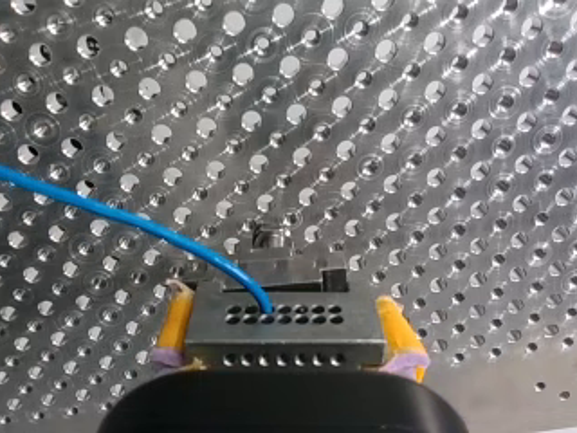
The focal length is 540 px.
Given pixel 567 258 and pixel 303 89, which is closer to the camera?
pixel 303 89

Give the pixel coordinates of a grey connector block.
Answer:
[280,327]

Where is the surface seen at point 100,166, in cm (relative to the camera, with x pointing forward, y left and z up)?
(24.6, 8.5, 2.2)

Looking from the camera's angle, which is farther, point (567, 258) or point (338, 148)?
point (567, 258)

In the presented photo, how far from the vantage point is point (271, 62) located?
22.9cm

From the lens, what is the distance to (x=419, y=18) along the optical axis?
0.737ft

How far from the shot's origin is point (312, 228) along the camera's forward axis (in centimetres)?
26.4

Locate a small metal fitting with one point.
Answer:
[282, 262]

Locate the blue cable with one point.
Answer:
[74,199]

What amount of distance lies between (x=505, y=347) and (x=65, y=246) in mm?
238

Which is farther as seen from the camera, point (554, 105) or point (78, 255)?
point (78, 255)

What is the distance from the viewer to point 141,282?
272 mm

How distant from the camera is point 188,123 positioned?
0.24m

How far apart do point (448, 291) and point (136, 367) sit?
17.3 cm

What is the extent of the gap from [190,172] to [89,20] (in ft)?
0.24

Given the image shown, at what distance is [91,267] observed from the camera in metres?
0.27

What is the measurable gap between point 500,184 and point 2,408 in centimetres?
29.3

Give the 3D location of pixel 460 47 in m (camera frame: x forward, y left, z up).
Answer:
(0.230, -0.072, 0.070)

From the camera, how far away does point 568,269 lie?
0.28 m

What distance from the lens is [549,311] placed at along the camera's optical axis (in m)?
0.29
